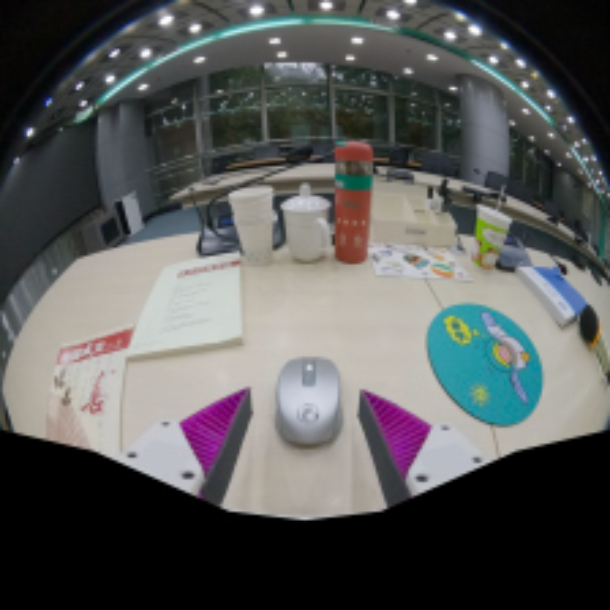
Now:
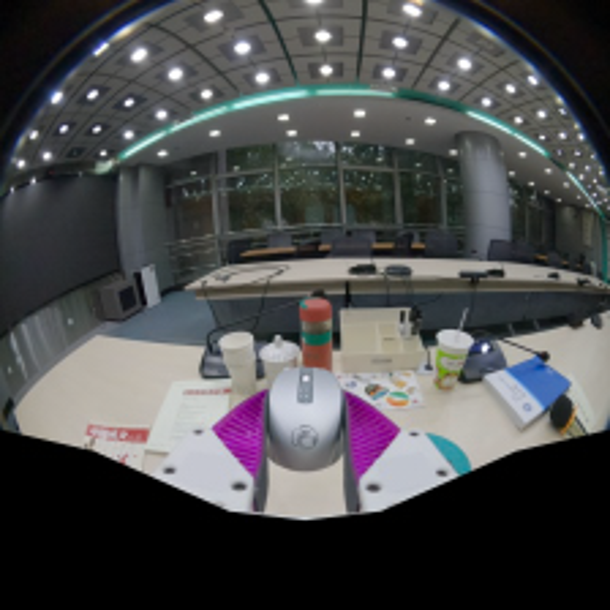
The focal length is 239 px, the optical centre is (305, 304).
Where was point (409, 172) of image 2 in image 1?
[404, 99]
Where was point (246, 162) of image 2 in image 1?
[230, 86]
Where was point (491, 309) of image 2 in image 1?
hidden
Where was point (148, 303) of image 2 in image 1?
[131, 231]
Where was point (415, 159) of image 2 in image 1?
[411, 88]
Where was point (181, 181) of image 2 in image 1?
[161, 109]
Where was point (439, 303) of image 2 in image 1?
hidden
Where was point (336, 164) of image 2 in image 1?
[327, 83]
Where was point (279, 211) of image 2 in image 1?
[265, 126]
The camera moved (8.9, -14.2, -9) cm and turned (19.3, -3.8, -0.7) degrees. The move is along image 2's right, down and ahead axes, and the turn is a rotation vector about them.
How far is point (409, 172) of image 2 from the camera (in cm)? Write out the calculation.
Same point in image 1: (404, 99)
Lens distortion: too large to triangulate
Depth by eye ≈ 447.5 cm
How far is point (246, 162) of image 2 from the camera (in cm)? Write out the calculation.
Same point in image 1: (230, 86)
Lens distortion: too large to triangulate
Depth by eye ≈ 446.1 cm
